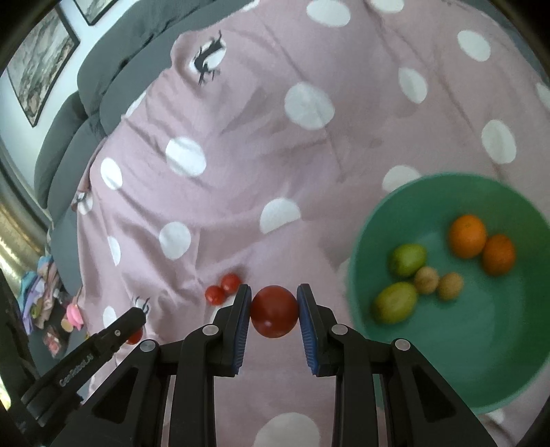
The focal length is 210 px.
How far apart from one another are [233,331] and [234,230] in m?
0.285

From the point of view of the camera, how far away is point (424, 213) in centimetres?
18.1

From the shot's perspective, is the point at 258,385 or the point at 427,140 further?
the point at 427,140

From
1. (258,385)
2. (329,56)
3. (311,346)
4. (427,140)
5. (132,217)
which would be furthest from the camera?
(132,217)

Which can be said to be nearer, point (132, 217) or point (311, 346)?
point (311, 346)

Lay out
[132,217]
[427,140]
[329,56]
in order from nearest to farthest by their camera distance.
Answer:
[329,56]
[427,140]
[132,217]

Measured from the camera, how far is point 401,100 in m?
0.245

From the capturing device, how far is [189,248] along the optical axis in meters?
0.360

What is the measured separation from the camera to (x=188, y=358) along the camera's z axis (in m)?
0.061

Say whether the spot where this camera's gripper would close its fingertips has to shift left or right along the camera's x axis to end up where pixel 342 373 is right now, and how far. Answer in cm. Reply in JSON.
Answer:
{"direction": "right", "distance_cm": 2.4}

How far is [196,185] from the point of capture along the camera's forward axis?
12.76 inches

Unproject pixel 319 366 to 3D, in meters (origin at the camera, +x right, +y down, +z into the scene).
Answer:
(0.017, 0.048, 0.066)

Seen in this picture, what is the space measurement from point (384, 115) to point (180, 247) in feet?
1.373

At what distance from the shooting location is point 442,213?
0.174 meters

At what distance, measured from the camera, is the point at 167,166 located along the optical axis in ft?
1.010

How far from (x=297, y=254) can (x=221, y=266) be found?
122 millimetres

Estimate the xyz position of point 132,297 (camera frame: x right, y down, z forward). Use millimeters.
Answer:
(-278, 123, 339)

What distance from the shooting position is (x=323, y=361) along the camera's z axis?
6.7cm

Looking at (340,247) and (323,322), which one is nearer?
(323,322)

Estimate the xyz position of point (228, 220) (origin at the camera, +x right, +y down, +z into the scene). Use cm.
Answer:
(-7.9, -2.6, 36.6)

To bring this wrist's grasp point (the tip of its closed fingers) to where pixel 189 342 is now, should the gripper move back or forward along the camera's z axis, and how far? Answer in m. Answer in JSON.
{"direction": "back", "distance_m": 0.059}

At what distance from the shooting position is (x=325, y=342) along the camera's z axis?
74mm

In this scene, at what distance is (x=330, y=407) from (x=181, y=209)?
0.368m

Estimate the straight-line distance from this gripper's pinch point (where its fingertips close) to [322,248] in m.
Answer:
0.121

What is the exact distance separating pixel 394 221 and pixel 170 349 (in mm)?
201

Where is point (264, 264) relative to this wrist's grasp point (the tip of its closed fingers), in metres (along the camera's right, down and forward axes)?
(-0.014, 0.004, 0.164)

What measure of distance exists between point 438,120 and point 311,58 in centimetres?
22.4
